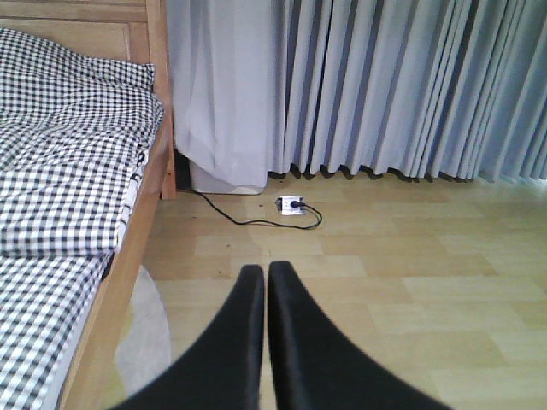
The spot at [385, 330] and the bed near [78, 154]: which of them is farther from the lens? The spot at [385, 330].
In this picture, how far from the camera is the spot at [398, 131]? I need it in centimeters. 204.7 centimeters.
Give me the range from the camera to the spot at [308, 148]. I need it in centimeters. 202.6 centimeters.
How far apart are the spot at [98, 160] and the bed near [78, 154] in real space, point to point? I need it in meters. 0.049 meters.
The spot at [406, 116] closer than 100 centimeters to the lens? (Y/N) N.
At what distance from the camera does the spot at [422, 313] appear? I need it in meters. 1.393 meters.
